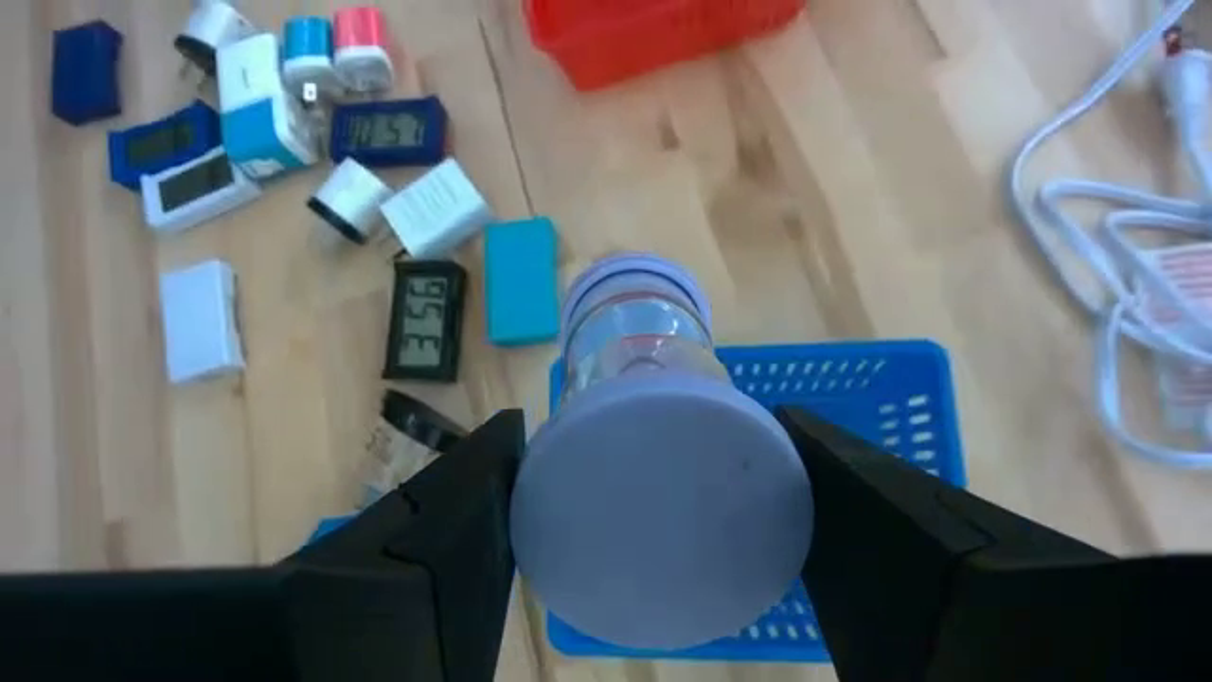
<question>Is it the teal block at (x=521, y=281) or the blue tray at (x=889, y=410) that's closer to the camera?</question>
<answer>The blue tray</answer>
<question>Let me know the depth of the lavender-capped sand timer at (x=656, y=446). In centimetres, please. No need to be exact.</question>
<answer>Approximately 9cm</answer>
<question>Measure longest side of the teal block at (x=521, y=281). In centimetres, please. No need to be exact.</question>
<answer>Approximately 7cm</answer>
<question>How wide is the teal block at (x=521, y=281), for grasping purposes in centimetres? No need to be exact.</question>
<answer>Approximately 4cm</answer>
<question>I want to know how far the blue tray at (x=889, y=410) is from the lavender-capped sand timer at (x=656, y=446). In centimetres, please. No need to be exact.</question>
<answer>Approximately 21cm</answer>
